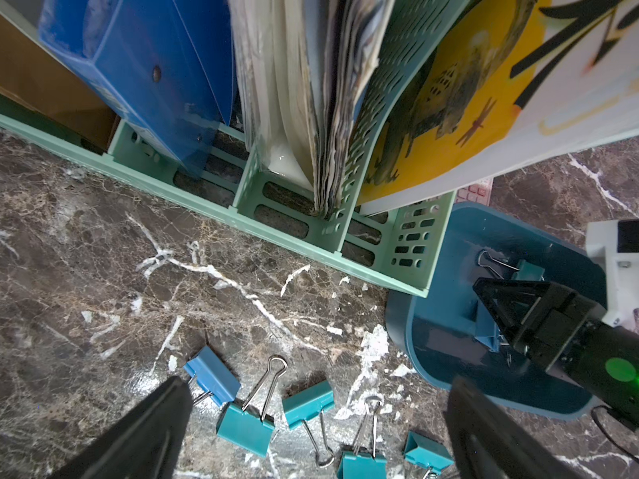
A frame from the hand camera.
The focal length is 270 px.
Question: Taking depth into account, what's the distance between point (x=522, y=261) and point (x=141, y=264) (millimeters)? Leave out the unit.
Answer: 422

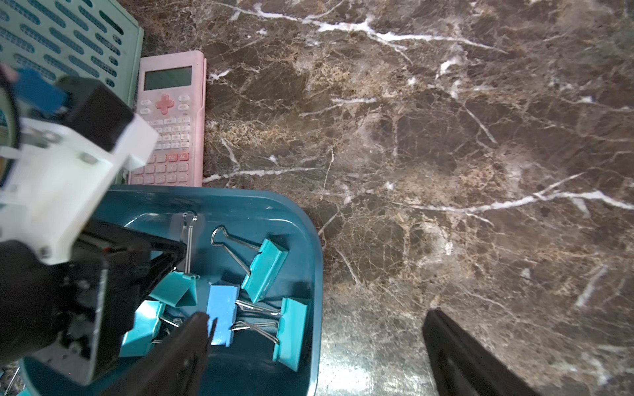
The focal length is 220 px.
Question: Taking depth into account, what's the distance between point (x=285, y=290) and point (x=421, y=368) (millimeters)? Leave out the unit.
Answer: 140

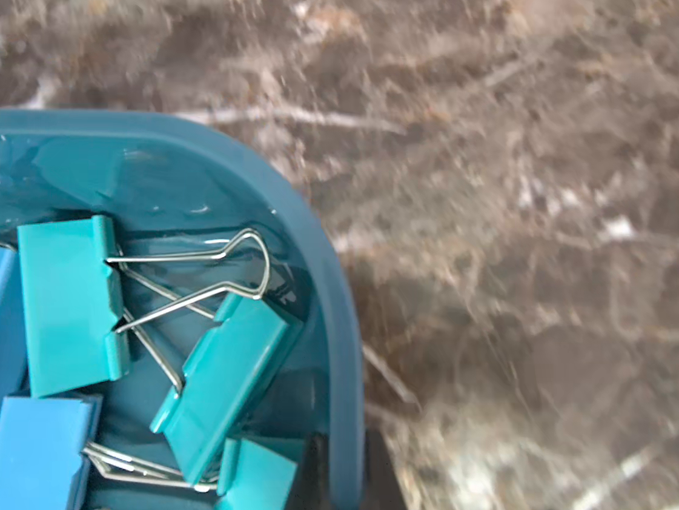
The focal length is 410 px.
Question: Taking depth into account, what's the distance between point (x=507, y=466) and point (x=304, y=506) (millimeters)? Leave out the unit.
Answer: 92

